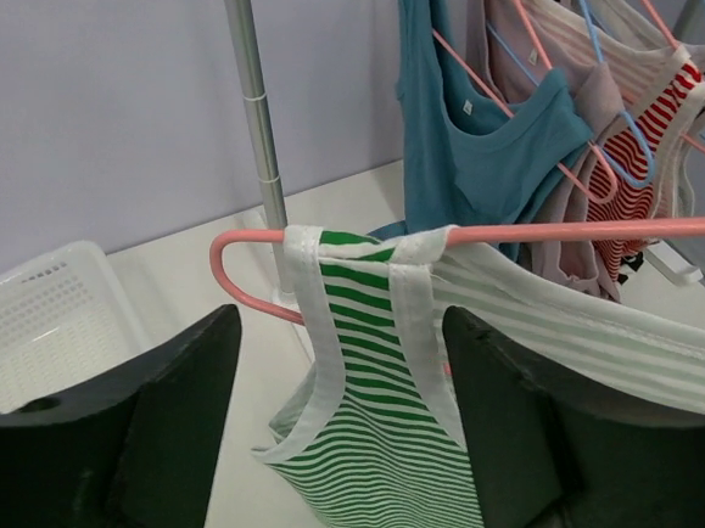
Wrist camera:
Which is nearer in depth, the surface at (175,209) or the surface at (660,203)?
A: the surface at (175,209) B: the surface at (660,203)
B

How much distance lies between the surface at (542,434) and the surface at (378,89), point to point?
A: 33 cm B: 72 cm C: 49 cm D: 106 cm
B

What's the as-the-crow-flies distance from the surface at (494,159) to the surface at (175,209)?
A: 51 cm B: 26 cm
A

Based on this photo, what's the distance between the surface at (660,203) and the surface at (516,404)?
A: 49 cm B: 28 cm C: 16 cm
A

